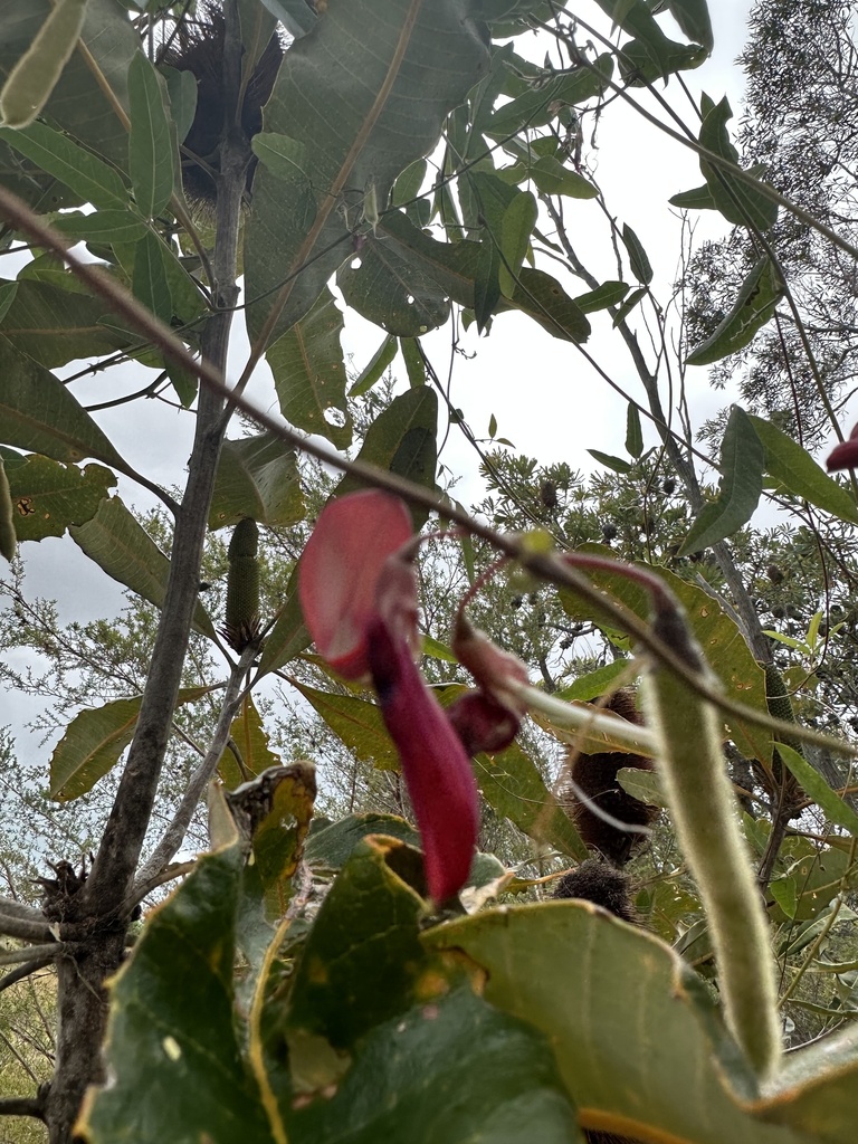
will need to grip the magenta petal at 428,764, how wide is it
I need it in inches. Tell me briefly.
The width of the magenta petal at 428,764 is 0.3 inches.
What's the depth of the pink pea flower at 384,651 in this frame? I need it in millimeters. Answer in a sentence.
The range from the camera to the pink pea flower at 384,651 is 141 millimeters.
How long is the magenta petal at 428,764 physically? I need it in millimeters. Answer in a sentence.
The longest side of the magenta petal at 428,764 is approximately 34 millimeters.
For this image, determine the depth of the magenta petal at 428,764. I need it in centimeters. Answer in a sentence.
The distance from the camera to the magenta petal at 428,764 is 13.5 centimeters.
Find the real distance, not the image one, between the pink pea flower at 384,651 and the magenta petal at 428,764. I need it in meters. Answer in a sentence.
The segment joining the pink pea flower at 384,651 and the magenta petal at 428,764 has a length of 0.016 meters.
